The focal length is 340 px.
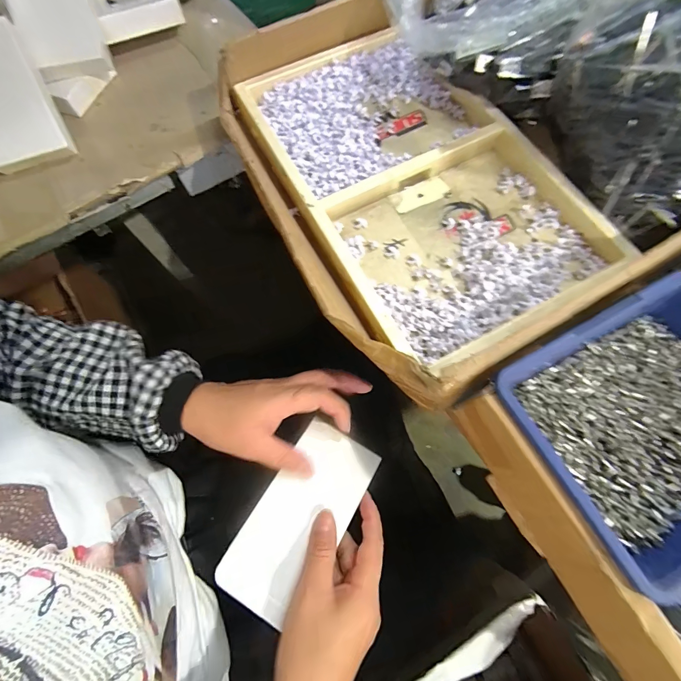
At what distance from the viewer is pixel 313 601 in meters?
0.223

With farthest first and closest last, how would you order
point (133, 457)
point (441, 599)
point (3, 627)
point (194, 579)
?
1. point (441, 599)
2. point (133, 457)
3. point (194, 579)
4. point (3, 627)

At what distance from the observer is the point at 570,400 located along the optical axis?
20.7cm

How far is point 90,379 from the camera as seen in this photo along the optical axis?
0.268 metres

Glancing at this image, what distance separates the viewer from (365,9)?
1.045ft

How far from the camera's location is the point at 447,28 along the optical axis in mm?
276

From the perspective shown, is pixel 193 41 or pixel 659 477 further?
pixel 193 41

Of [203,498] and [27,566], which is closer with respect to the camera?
[27,566]

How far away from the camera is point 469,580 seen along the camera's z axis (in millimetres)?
619

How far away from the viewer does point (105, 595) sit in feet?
0.581

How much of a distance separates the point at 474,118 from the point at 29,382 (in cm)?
43.4

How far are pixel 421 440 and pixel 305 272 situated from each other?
81.1cm

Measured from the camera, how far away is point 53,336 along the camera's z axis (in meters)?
0.276

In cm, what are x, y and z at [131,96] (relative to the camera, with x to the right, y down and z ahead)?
(-23.7, -27.6, 38.4)

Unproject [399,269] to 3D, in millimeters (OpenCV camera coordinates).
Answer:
(47, -57, 269)

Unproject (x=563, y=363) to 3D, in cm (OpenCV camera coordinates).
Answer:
(13.8, 1.4, 20.9)

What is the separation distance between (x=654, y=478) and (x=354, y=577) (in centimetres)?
19.7

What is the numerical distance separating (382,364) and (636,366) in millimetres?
158

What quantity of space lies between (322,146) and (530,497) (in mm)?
313

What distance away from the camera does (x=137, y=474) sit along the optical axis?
0.967 feet

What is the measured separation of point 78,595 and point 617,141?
1.409 feet

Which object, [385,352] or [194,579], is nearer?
[385,352]

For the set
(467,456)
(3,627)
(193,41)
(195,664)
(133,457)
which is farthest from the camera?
(467,456)
